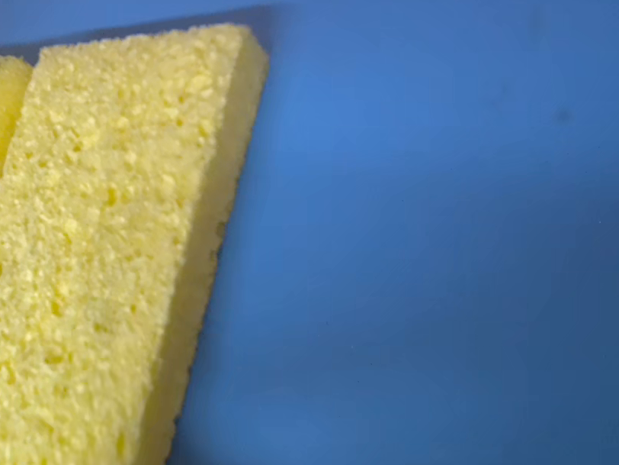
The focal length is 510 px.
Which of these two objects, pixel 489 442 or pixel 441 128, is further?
pixel 441 128

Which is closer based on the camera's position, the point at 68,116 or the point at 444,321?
the point at 444,321

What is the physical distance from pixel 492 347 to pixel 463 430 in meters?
0.01

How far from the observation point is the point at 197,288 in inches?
4.74

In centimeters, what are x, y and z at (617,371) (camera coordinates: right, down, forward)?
(4.8, 2.2, 9.9)

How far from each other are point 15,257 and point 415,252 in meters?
0.10

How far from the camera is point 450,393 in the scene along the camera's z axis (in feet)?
0.34

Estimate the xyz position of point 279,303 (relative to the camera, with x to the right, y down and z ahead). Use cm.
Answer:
(-0.8, 1.6, 12.0)

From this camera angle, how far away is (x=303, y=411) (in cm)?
11.1

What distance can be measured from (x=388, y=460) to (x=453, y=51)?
82 millimetres

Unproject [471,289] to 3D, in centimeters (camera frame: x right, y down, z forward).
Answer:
(2.9, 1.1, 10.9)

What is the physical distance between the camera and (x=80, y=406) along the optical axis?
0.11 meters

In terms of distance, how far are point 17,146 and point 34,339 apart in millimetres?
60

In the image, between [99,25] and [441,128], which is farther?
[99,25]

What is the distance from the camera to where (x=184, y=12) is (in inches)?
6.28

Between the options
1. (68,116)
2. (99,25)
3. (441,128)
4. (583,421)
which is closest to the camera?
(583,421)

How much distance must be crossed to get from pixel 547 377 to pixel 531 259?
0.065ft

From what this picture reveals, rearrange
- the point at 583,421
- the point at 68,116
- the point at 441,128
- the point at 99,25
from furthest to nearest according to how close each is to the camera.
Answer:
the point at 99,25, the point at 68,116, the point at 441,128, the point at 583,421

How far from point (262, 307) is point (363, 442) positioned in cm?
3.5

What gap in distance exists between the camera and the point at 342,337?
0.11 m

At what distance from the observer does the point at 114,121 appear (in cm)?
13.4

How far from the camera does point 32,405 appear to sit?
114 mm

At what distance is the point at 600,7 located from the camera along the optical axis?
119mm
